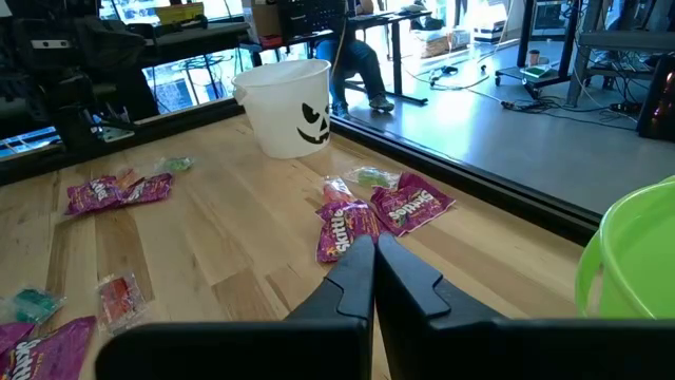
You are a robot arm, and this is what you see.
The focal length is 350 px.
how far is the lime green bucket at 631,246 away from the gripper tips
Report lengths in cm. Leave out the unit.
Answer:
14.2
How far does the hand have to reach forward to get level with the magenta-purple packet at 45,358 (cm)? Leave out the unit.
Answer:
10.0
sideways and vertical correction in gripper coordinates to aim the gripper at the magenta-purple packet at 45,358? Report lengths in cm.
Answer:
left by 23.4, down by 15.2
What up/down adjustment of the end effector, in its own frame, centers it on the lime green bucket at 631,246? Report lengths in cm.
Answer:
down by 2.8
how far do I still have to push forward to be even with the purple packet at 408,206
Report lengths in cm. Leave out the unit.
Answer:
23.8
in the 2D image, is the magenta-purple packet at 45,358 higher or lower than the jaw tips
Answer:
Lower
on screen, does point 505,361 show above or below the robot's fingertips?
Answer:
Below
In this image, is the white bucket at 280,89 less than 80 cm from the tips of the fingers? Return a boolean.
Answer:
True
